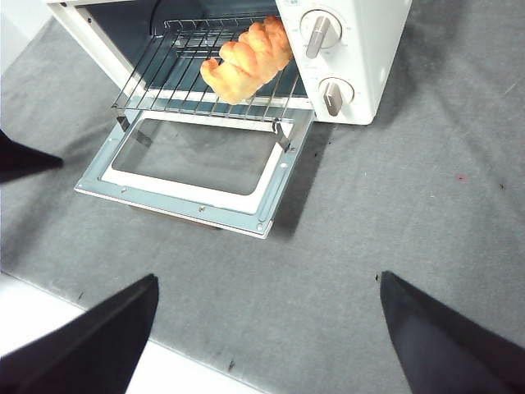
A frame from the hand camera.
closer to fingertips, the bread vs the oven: The bread
